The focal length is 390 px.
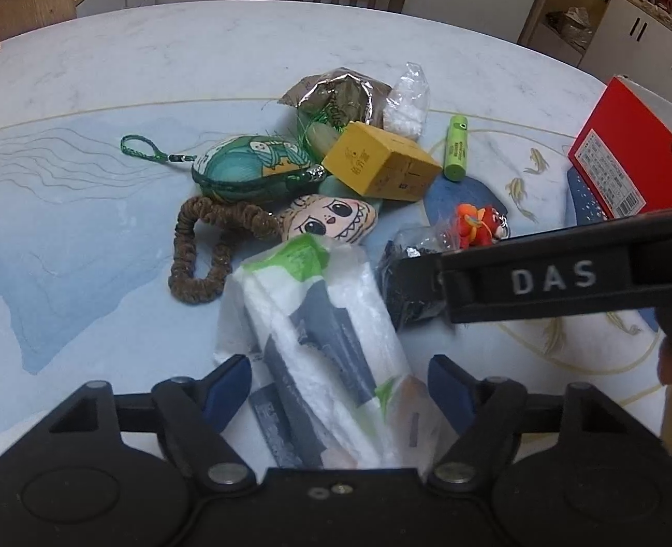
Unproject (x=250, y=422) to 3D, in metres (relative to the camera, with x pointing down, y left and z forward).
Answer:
(0.067, 0.038, 0.162)

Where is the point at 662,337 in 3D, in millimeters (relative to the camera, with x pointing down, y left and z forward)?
(52, -264, 227)

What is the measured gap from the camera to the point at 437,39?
1.521ft

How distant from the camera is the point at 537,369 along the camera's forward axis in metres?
0.198

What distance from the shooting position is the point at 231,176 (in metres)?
0.176

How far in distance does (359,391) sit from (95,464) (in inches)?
3.46

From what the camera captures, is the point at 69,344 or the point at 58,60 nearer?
the point at 69,344

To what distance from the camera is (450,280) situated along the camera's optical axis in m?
0.111

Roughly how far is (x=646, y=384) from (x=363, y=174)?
24.6cm

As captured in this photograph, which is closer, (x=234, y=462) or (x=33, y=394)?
(x=234, y=462)

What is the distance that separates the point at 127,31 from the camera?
1.232 ft

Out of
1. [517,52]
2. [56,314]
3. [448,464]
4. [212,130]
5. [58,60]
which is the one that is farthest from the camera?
[517,52]

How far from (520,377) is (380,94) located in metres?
0.211

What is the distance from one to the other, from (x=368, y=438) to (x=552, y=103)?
0.493 m

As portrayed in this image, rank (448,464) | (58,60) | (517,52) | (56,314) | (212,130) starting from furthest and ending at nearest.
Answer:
(517,52), (58,60), (212,130), (56,314), (448,464)

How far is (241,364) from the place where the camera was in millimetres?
131

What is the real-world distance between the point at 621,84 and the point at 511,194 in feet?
0.543

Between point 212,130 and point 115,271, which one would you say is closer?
point 115,271

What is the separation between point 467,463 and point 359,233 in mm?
143

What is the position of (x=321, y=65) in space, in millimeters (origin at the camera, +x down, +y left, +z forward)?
(-213, 16, 356)

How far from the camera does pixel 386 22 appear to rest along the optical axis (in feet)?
1.535

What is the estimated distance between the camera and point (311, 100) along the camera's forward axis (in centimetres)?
25.2

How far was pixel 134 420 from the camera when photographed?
0.088 m
